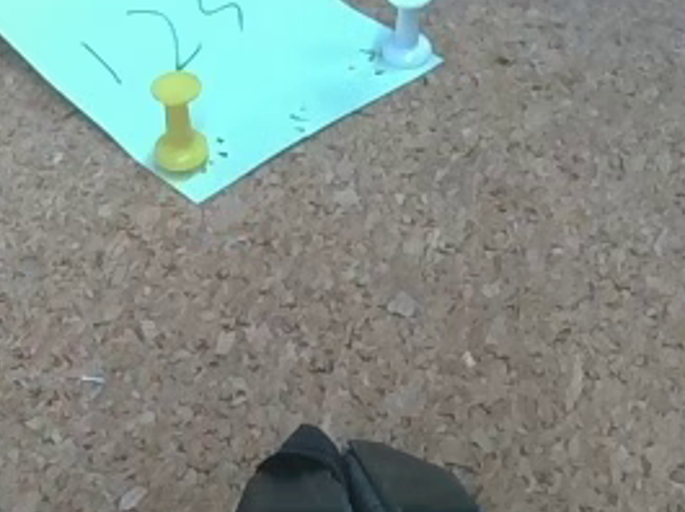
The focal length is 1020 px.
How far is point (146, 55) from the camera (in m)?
0.160
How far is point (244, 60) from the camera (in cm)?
15.8
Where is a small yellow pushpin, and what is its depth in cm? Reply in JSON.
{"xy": [182, 148], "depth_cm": 14.0}
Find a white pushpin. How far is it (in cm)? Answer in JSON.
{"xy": [404, 45], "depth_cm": 15.6}
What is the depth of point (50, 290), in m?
0.127
